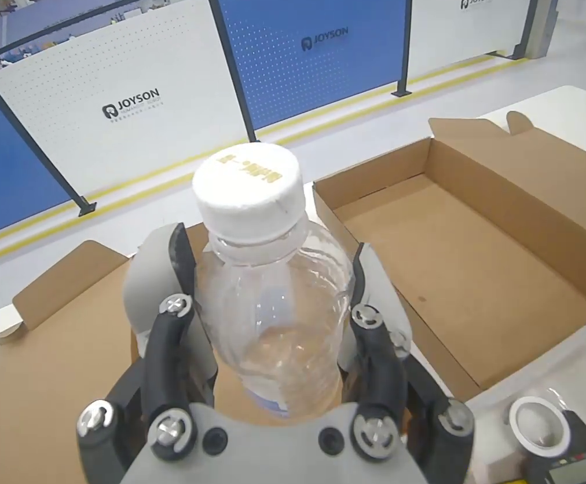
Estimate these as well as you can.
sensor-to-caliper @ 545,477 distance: 0.2 meters
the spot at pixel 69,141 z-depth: 1.9 meters
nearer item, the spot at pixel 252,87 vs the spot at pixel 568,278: the spot at pixel 568,278
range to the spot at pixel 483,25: 2.5 meters
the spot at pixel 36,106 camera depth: 1.6 meters
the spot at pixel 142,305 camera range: 0.1 meters
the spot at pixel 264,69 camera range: 2.1 meters
